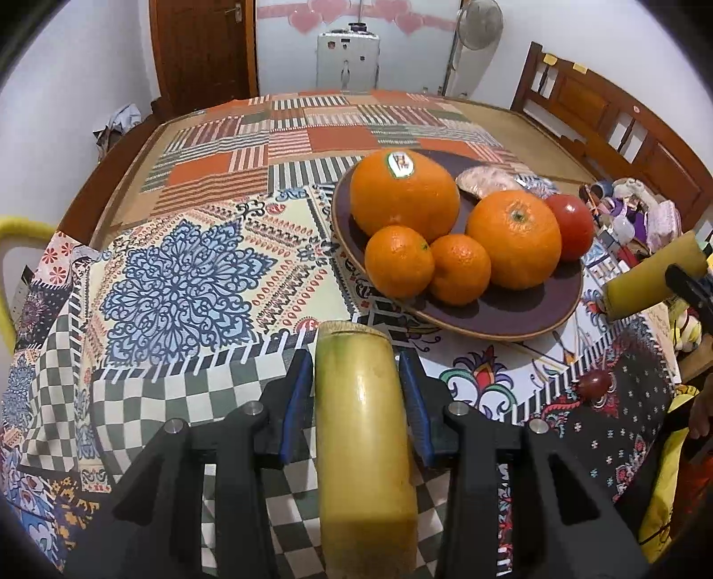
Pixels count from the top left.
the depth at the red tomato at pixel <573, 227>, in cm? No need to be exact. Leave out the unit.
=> 14
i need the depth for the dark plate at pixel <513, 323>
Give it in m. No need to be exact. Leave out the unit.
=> 0.13
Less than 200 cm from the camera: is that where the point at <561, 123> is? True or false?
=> true
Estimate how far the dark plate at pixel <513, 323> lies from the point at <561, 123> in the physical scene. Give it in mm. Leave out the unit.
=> 1565
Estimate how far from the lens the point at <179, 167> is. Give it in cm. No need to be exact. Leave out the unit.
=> 58
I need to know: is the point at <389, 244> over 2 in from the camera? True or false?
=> true
